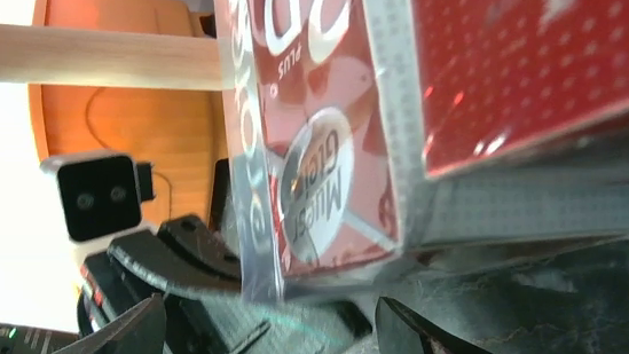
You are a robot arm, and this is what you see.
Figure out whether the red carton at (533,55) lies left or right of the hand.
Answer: Right
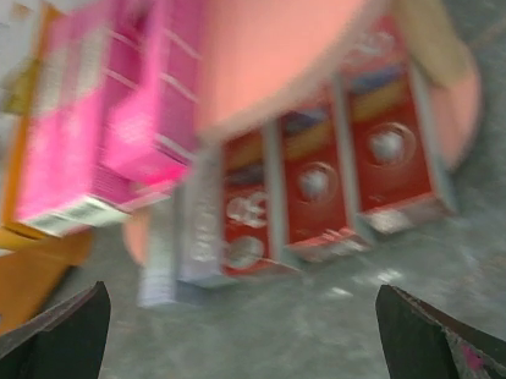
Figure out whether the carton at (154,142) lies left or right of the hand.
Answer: Left
